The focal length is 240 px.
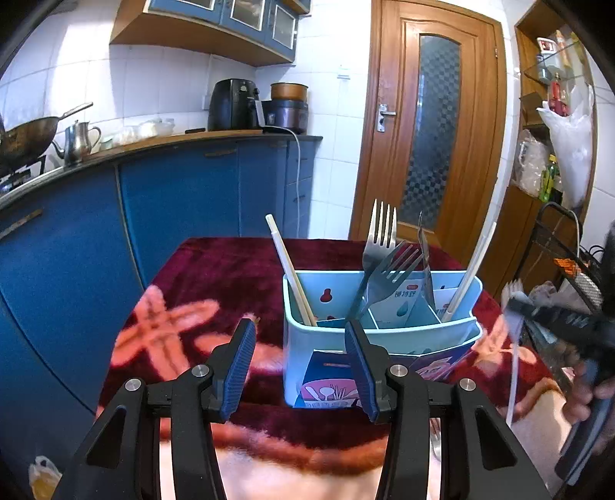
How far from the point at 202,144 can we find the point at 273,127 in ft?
1.979

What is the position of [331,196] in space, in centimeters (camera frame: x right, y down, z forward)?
(19.6, -44.1, 152.8)

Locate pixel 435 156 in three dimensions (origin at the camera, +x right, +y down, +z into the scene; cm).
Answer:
(78.4, -62.6, 113.7)

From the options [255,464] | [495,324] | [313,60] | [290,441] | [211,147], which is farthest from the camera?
[313,60]

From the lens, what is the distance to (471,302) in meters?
0.200

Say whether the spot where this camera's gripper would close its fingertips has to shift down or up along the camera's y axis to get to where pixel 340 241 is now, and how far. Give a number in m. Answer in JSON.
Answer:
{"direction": "up", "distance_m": 0.079}

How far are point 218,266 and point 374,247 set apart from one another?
26.8cm

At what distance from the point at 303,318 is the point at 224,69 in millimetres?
1547

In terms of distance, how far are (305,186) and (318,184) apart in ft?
0.482

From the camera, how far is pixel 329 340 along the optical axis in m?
0.134

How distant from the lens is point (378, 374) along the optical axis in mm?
71

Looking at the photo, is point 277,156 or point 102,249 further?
point 277,156

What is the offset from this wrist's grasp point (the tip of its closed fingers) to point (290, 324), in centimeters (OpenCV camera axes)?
(-0.7, 0.1, 0.6)

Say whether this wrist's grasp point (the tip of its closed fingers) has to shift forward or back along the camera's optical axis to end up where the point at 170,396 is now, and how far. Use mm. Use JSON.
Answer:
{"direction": "back", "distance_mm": 71}

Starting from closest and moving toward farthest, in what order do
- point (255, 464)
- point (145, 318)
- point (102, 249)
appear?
point (255, 464)
point (145, 318)
point (102, 249)

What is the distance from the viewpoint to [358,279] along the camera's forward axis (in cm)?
18.8

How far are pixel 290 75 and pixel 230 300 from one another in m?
1.576

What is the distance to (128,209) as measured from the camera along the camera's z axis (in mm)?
452

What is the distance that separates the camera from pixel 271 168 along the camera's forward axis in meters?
1.013

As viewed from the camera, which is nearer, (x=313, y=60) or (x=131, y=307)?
(x=131, y=307)

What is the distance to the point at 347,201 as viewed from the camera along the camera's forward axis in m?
1.503

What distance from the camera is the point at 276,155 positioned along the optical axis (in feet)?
3.335

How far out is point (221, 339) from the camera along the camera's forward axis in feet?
0.802

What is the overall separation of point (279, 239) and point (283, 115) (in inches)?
50.07

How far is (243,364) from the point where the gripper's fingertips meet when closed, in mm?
51

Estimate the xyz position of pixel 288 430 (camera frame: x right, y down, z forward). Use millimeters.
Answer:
(-12, 142, 164)

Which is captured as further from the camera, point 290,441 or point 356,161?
point 356,161
